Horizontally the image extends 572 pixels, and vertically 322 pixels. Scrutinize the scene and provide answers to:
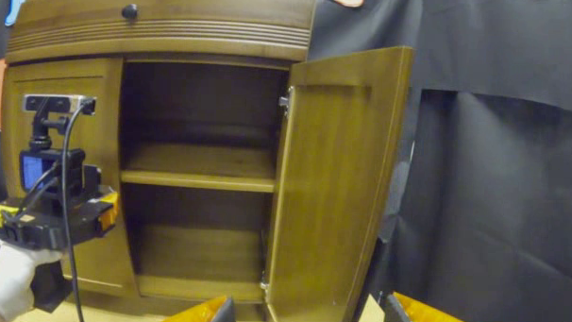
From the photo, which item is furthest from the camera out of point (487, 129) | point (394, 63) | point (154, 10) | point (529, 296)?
point (487, 129)

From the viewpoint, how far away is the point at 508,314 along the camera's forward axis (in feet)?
1.48

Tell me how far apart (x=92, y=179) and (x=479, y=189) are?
2.671 feet

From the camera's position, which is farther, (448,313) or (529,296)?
(448,313)

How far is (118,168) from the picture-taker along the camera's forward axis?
39.8 cm

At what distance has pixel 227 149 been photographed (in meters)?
0.60

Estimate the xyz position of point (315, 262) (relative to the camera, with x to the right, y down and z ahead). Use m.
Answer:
(0.028, 0.111, 0.271)

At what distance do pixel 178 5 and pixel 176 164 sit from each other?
0.28 m

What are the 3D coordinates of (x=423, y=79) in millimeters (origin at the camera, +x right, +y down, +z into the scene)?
(463, -326, 917)

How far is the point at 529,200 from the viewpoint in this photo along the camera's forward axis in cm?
48.0

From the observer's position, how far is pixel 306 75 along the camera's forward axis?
327mm

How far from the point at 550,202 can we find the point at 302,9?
614 mm

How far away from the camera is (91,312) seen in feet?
1.42

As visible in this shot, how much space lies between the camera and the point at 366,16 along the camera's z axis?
85.2 cm

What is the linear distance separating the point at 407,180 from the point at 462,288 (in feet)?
1.61

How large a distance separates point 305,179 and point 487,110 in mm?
606

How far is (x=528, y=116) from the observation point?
0.50 meters

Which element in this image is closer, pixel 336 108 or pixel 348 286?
pixel 348 286

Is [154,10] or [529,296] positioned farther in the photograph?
[529,296]

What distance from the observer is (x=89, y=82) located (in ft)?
1.17

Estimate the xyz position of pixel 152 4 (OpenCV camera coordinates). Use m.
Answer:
(-0.188, -0.248, 0.331)

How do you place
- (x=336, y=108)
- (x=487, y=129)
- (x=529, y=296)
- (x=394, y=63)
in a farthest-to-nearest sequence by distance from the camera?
(x=487, y=129) → (x=529, y=296) → (x=336, y=108) → (x=394, y=63)

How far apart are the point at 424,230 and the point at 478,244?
10.55 inches
